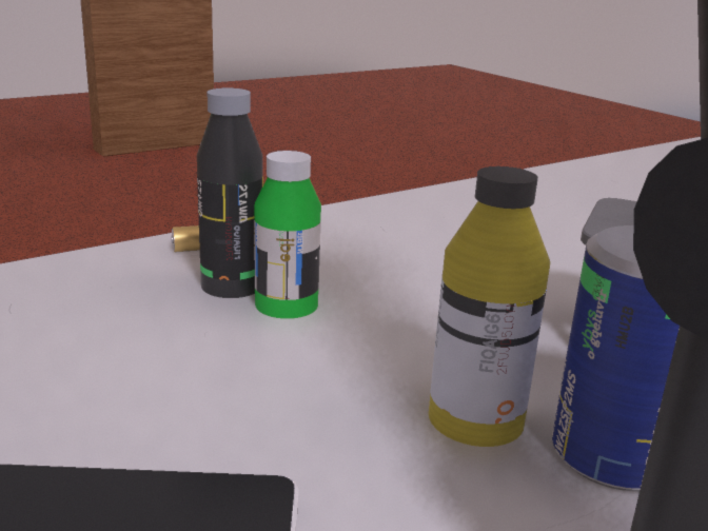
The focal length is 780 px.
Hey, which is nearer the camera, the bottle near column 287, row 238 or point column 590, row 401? Point column 590, row 401
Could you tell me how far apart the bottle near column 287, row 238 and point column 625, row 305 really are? 24.2 cm
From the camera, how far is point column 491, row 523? 37.1 cm
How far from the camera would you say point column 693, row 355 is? 22.5 cm
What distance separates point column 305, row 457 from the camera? 40.9 cm
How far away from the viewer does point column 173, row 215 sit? 285.0 cm
